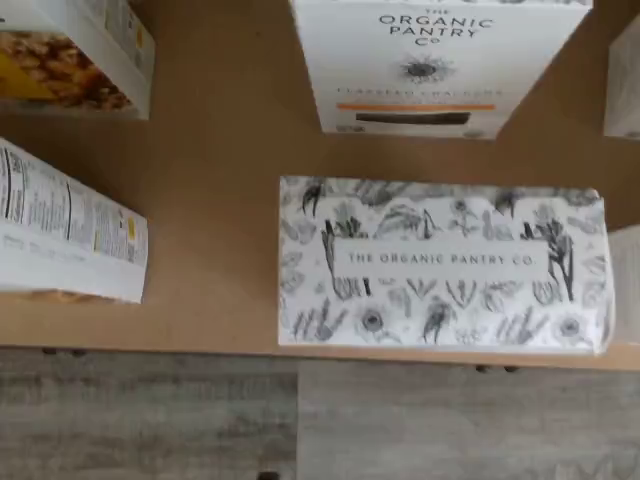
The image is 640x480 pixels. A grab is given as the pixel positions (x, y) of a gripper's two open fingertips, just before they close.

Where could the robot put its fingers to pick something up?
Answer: [[434, 376], [435, 172]]

